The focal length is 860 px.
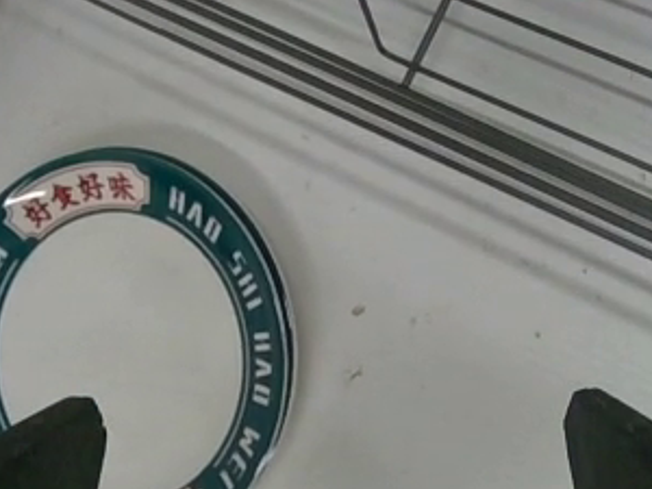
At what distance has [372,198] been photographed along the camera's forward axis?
1.192 ft

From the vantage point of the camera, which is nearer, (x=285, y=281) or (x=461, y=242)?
(x=461, y=242)

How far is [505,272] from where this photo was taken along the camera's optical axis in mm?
340

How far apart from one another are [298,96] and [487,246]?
106 mm

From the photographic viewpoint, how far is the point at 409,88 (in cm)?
35.9

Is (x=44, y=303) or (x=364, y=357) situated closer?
(x=364, y=357)

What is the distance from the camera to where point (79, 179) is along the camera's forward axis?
0.39m

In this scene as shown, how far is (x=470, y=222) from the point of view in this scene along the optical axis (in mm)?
347

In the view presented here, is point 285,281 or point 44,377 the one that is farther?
point 44,377

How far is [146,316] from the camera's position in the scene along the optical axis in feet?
1.28

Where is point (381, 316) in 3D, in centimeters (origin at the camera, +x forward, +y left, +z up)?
(35.9, -2.3, -3.0)

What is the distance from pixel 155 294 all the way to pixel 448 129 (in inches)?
5.86

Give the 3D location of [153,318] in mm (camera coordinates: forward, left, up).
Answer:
(389, 77, -34)

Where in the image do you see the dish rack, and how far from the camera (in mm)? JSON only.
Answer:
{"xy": [533, 170], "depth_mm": 339}

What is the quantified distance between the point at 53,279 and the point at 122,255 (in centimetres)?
3.9

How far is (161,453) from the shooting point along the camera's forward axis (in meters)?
0.38

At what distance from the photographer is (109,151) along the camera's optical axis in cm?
38.3

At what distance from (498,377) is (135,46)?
0.23m
